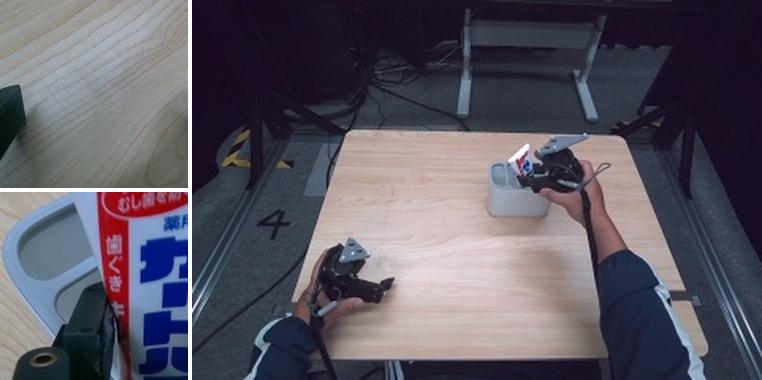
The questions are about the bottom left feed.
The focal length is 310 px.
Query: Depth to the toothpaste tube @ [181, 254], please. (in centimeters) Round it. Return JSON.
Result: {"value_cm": 7}
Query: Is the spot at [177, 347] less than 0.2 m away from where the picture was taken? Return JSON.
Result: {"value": true}
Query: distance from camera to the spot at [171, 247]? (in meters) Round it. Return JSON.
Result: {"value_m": 0.07}
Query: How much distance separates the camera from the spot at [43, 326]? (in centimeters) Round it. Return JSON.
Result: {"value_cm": 24}
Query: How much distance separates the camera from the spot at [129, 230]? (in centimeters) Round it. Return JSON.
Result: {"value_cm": 6}
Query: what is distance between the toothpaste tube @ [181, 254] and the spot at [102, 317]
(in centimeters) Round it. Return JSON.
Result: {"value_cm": 3}
